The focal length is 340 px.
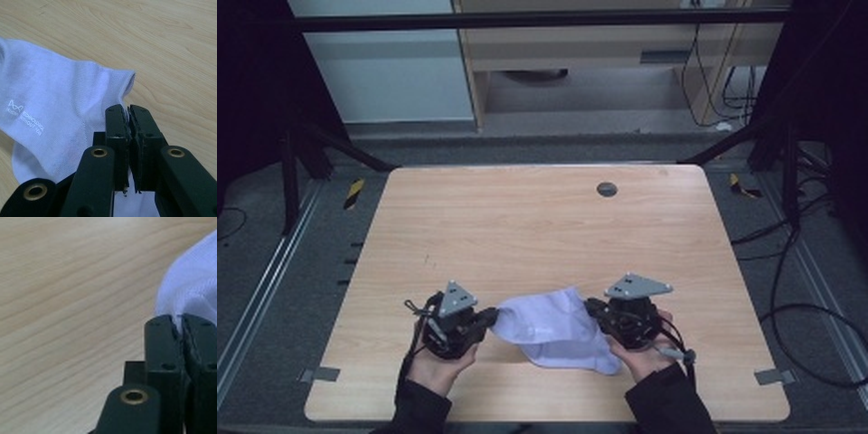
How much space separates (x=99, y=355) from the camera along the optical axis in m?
0.200

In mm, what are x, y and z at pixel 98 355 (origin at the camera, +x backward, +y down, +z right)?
(-200, 18, -5)

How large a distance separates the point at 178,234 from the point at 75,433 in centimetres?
16.3

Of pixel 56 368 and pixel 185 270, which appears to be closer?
pixel 185 270

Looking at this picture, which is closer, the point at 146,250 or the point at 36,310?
the point at 36,310

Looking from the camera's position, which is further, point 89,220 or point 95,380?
point 89,220

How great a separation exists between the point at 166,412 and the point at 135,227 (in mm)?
205

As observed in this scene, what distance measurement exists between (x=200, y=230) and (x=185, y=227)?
1.2 centimetres

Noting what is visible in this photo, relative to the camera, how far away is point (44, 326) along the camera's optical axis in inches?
8.33

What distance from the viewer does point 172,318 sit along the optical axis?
0.102 meters

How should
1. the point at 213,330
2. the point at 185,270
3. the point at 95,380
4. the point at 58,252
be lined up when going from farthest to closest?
the point at 58,252, the point at 95,380, the point at 185,270, the point at 213,330

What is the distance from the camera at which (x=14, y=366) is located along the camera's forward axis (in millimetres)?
198

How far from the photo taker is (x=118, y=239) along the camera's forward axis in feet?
0.822

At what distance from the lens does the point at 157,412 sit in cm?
6.6

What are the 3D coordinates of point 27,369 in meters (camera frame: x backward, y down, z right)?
(-0.196, 0.025, -0.045)

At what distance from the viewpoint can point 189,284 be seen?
0.107 m

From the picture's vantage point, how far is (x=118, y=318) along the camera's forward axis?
0.701 feet

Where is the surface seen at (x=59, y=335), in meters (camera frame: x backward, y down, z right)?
(-0.208, 0.006, -0.029)

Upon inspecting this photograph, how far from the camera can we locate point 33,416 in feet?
0.597

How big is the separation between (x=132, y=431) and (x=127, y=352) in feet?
0.460

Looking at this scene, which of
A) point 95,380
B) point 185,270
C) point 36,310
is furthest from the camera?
point 36,310

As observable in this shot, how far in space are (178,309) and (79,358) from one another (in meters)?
0.107

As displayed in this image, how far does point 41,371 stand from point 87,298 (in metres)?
0.057
